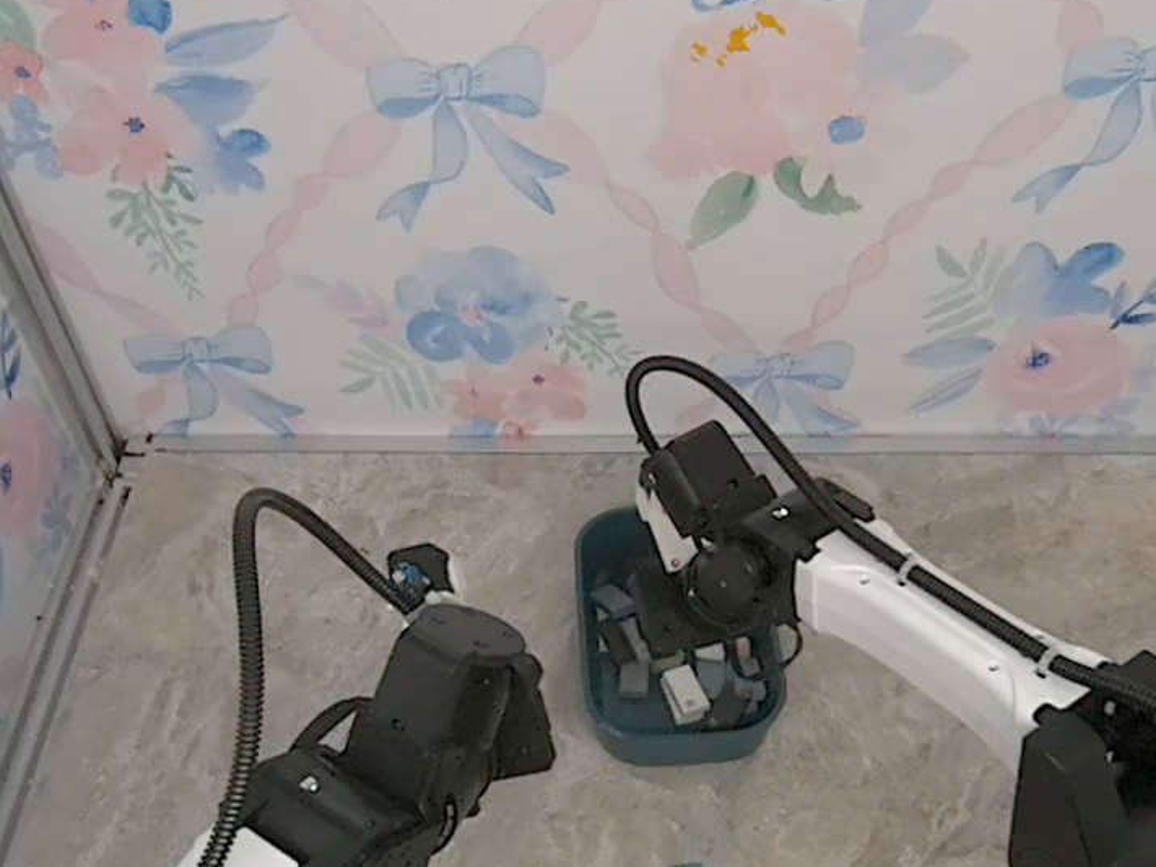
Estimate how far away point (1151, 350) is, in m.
1.179
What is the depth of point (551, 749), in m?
0.715
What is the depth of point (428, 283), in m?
1.119
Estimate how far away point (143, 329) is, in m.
1.152
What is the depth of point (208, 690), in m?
1.042
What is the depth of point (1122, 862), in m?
0.595
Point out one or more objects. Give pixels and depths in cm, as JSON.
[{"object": "white eraser", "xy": [683, 697], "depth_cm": 101.7}]
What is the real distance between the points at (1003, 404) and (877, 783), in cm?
45.3
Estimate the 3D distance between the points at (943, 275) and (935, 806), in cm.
48.2
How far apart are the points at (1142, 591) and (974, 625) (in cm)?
55.8
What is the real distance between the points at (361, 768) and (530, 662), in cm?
9.9
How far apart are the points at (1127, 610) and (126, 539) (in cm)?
93.7
